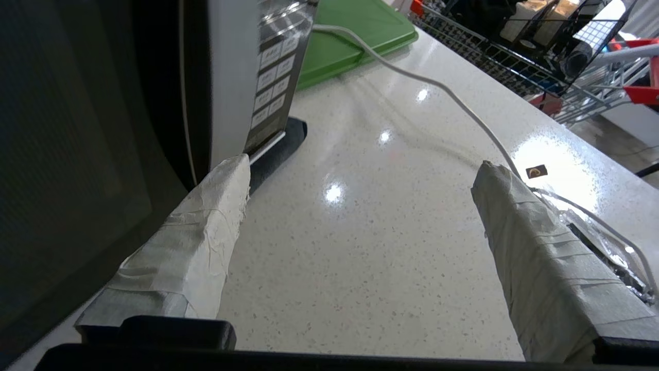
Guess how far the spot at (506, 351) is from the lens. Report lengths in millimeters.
322 mm.

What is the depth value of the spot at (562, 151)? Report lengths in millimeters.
571 mm.

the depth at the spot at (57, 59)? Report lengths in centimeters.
11.5 cm.

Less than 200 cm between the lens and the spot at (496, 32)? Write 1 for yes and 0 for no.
1

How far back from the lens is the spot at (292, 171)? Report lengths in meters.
0.373 m.

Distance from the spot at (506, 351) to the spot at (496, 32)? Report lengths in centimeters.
98.2 cm.

